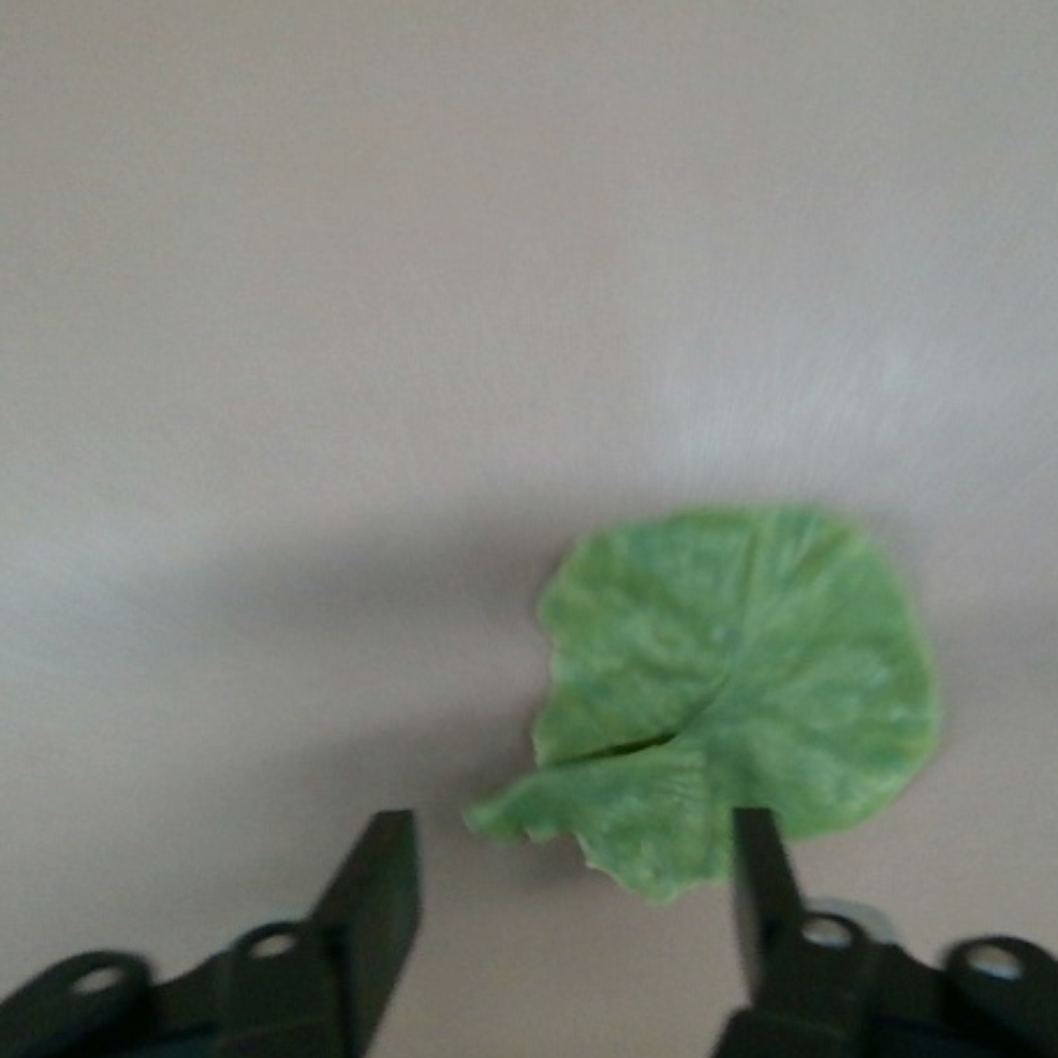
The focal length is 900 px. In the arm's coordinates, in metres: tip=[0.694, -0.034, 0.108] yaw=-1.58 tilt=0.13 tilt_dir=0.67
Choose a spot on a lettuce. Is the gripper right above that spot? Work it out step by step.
Lettuce: pixel (723, 698)
Spot straight below the gripper: (622, 713)
Gap right in the picture ≈ 0.030 m
Gap up in the picture ≈ 0.004 m
Picture right, in the arm's axes = (cos(yaw), sin(yaw)) = (cos(-1.58), sin(-1.58)) = (-0.009, -1.000)
Picture up, in the arm's axes = (-sin(yaw), cos(yaw)) = (1.000, -0.009)
Move = gap right * picture right + gap up * picture up = 0.030 * (-0.009, -1.000) + 0.004 * (1.000, -0.009) = (0.004, -0.030) m
Target = tip + move = (0.694, -0.034) + (0.004, -0.030) = (0.698, -0.064) m
Length of the move = sqrt(0.004^2 + (-0.030)^2) = 0.030 m
Lined up (within 0.02 m)? 0.030 >= 0.02, so no
